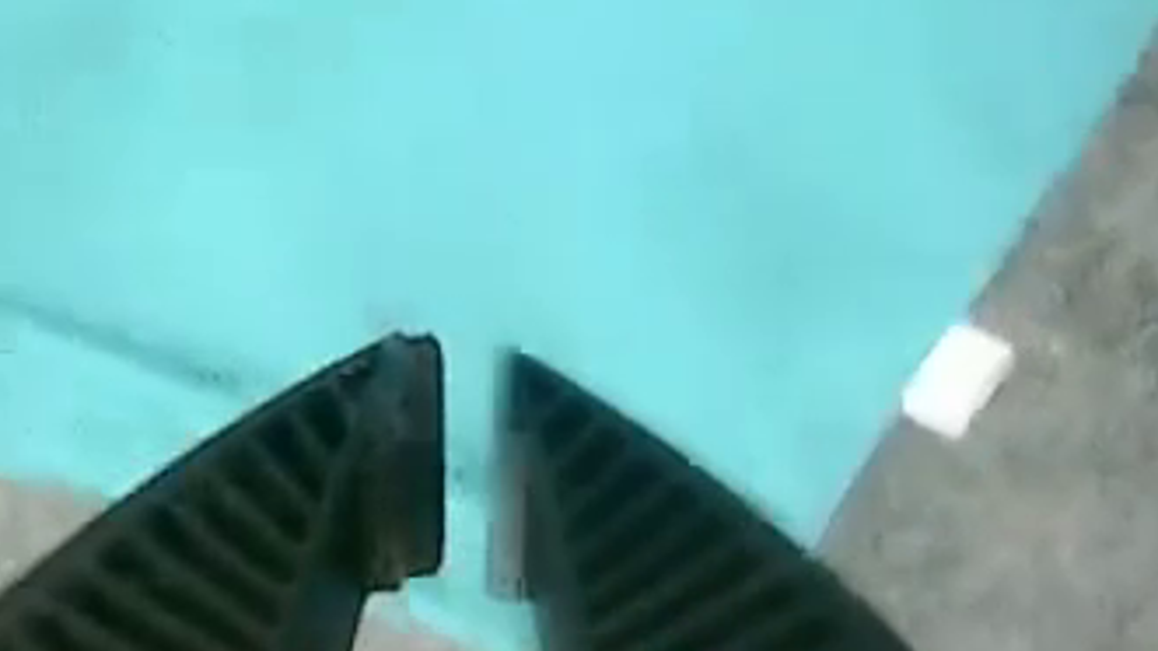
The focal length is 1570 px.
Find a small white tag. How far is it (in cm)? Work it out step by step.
Location: (956, 386)
Opposite edges: (924, 426), (988, 334)
Span in pixels = √((988 - 924)² + (426 - 334)²) = 112 px
Actual span ≈ 1.6 cm
Distance from the camera = focal length × actual span / span in pixels = 1570 × 1.6 / 112 = 22.4 cm
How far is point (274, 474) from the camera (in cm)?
11.3
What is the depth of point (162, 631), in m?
0.10
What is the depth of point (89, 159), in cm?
21.9
